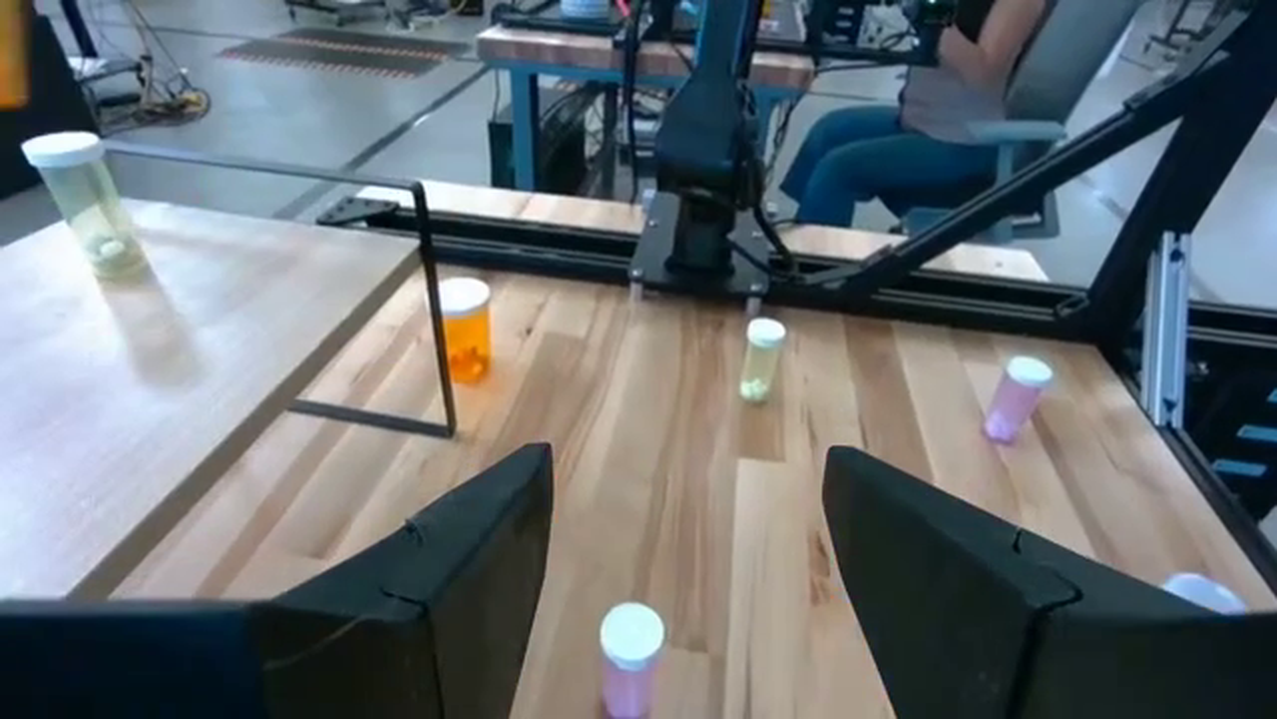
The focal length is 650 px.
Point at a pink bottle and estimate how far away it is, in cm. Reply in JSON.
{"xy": [629, 660], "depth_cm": 26.0}
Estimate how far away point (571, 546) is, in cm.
37.2
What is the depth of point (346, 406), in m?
0.456
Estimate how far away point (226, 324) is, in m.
0.283
